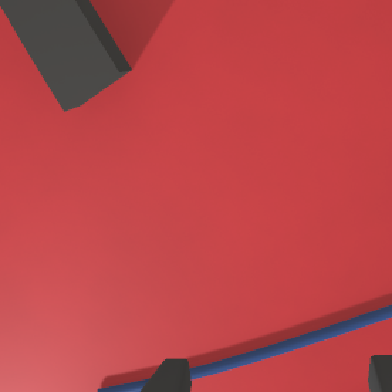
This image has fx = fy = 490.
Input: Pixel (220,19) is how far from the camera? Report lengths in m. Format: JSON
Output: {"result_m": 0.197}
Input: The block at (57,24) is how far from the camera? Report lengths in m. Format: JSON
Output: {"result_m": 0.184}
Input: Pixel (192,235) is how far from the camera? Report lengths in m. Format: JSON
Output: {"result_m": 0.227}
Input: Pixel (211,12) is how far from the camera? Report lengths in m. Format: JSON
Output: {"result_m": 0.197}
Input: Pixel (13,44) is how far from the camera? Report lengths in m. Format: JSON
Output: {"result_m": 0.209}
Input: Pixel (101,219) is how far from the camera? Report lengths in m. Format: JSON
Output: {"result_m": 0.229}
